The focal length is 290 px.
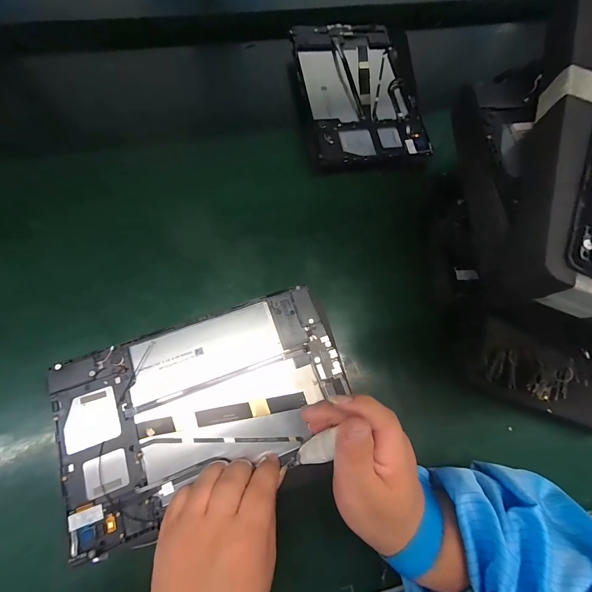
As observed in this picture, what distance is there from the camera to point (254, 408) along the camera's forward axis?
25.3 centimetres

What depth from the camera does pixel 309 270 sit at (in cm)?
32.5

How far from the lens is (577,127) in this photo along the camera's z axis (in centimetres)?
15.5

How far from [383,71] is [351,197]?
0.220m

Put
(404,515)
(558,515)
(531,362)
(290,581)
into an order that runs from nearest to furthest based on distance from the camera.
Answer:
1. (404,515)
2. (558,515)
3. (290,581)
4. (531,362)

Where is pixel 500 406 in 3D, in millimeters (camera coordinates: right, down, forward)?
(202, 109, 285)

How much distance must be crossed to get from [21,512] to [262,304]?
0.267 m

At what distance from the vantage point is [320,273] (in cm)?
32.5

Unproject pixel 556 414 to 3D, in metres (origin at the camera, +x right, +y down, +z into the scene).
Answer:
(0.248, 0.113, 0.275)

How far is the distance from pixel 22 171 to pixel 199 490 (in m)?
0.454

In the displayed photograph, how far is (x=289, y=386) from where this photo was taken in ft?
0.862

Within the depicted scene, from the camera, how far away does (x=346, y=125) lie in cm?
37.1

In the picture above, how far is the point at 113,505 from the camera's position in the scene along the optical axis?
223 millimetres

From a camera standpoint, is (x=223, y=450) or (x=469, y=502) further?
(x=223, y=450)

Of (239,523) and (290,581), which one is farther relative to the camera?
(290,581)

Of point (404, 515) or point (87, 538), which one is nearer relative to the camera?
point (404, 515)

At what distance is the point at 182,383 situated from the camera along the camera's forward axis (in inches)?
10.00

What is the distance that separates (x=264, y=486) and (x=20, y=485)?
0.217 metres

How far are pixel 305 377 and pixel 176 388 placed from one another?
11.4 centimetres

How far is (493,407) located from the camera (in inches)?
11.32

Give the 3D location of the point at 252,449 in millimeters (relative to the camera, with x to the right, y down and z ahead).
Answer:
(-37, 130, 246)

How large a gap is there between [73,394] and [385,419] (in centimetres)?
25.3

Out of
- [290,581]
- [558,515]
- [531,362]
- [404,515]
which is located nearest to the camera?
[404,515]
